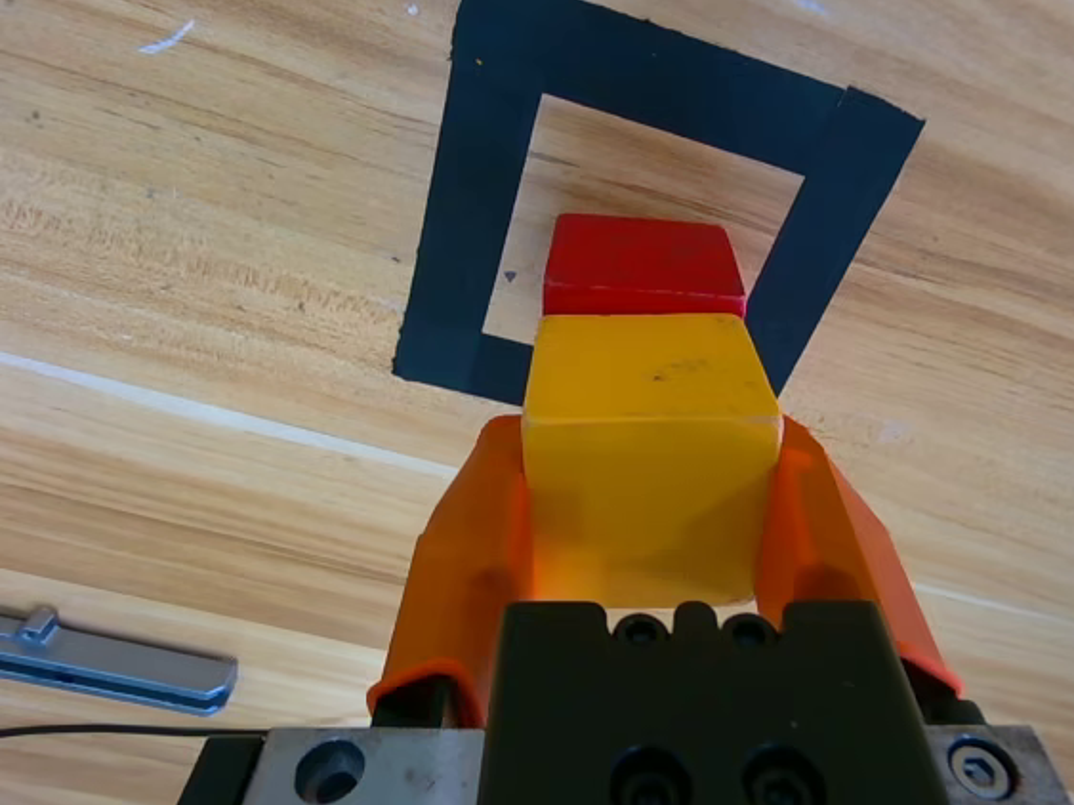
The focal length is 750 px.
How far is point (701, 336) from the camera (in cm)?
13.5
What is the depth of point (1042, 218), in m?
0.175
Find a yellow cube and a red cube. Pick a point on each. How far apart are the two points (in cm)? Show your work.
Yellow cube: at (649, 422), depth ≈ 11.6 cm
Red cube: at (641, 269), depth ≈ 14.9 cm
Gap across the image ≈ 2.9 cm
Depth gap = 14.9 - 11.6 = 3.3 cm
Total distance = √(gap across the image² + depth gap²) = √(2.9² + 3.3²) = 4.4 cm
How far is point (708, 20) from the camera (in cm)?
15.4
